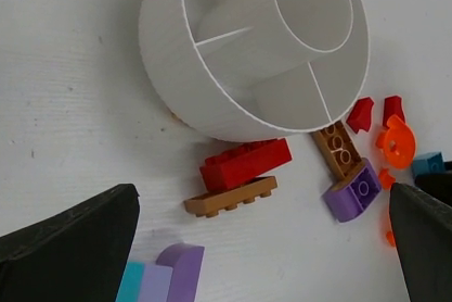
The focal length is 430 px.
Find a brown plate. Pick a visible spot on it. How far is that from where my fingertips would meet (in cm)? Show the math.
Where the fingertips would meet: pixel (260, 192), depth ≈ 14.9 cm
Brown plate: pixel (231, 197), depth ≈ 30.1 cm
Forward = object depth − fingertip depth = 30.1 − 14.9 = 15.2 cm
Right of the fingertips ≈ -2.7 cm
Down from the fingertips ≈ 2.0 cm
Total distance = √(forward² + right² + down²) = √(15.2² + (-2.7)² + 2.0²) = 15.6 cm
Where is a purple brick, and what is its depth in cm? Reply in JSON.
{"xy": [351, 192], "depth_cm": 38.5}
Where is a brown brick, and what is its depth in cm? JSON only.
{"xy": [336, 147], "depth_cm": 40.3}
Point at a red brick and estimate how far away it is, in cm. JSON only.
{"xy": [244, 164], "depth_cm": 30.9}
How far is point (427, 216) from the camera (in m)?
0.11
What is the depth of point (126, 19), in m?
0.30
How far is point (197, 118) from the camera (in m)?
0.27
